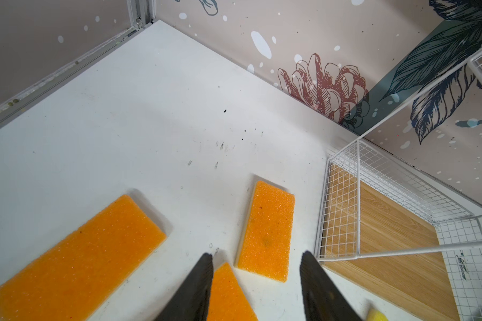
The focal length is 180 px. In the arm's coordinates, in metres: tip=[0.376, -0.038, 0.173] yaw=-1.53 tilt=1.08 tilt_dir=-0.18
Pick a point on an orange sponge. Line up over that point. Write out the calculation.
Orange sponge: pixel (230, 294)
Where the gripper would land: (203, 272)
Gap right in the image ≈ 0.031 m
Gap up in the image ≈ -0.020 m
Image right, in the arm's axes = (cos(yaw), sin(yaw)) = (cos(-1.53), sin(-1.53)) = (0.041, -0.999)
Image up, in the arm's axes = (-sin(yaw), cos(yaw)) = (0.999, 0.041)
Move = gap right * image right + gap up * image up = 0.031 * (0.041, -0.999) + (-0.020) * (0.999, 0.041) = (-0.019, -0.032) m
Goal = tip + move = (0.376, -0.038) + (-0.019, -0.032) = (0.357, -0.070) m
Distance to move = sqrt((-0.019)^2 + (-0.032)^2) = 0.037 m
Lined up to begin with (within 0.02 m)? 0.037 >= 0.02, so no
